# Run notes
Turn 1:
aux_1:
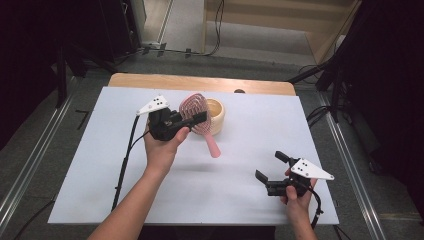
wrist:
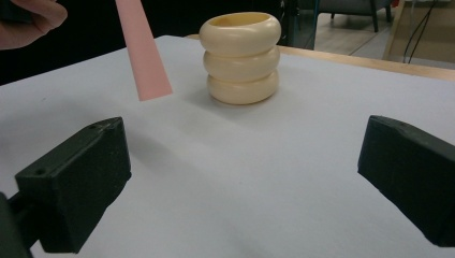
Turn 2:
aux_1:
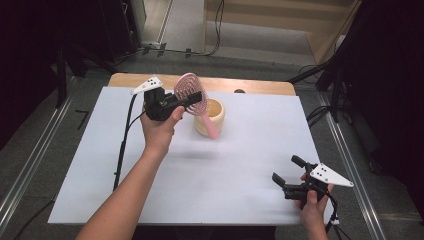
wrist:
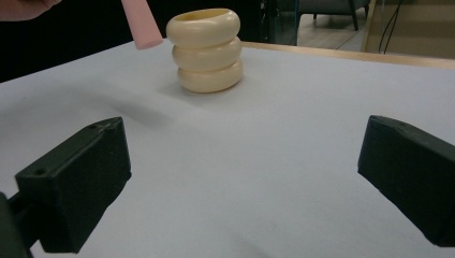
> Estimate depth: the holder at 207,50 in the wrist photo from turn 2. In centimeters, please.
The holder at 207,50 in the wrist photo from turn 2 has a depth from the camera of 30.5 cm.
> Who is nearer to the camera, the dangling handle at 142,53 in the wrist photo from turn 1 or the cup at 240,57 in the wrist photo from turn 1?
Looking at the dangling handle at 142,53 in the wrist photo from turn 1 and the cup at 240,57 in the wrist photo from turn 1, the camera sits closer to the dangling handle.
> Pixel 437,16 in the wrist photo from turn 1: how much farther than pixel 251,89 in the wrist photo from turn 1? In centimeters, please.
Depth-wise, pixel 437,16 in the wrist photo from turn 1 exceeds pixel 251,89 in the wrist photo from turn 1 by 81.6 cm.
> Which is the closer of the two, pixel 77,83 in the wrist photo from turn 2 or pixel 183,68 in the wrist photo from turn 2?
Checking pixel 77,83 in the wrist photo from turn 2 against pixel 183,68 in the wrist photo from turn 2, the one with less depth is pixel 183,68 in the wrist photo from turn 2.
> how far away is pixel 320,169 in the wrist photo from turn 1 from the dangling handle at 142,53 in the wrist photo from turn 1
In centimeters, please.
The distance from the dangling handle at 142,53 in the wrist photo from turn 1 to pixel 320,169 in the wrist photo from turn 1 is 18.9 cm.
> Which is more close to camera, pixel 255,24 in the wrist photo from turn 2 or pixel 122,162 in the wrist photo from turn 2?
In the depth comparison of pixel 255,24 in the wrist photo from turn 2 and pixel 122,162 in the wrist photo from turn 2, the closer one is pixel 122,162 in the wrist photo from turn 2.
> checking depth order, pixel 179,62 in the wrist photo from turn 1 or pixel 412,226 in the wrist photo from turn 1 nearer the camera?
Looking at pixel 179,62 in the wrist photo from turn 1 and pixel 412,226 in the wrist photo from turn 1, what sits nearer the lens is pixel 412,226 in the wrist photo from turn 1.
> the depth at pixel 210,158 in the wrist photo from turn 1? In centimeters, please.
Pixel 210,158 in the wrist photo from turn 1 is at a depth of 23.4 cm.
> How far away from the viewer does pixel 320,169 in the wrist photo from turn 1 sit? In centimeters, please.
The camera sees pixel 320,169 in the wrist photo from turn 1 at a depth of 20.9 cm.
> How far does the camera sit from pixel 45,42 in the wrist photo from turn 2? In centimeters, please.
Pixel 45,42 in the wrist photo from turn 2 lies at roughly 71.7 cm from the camera.
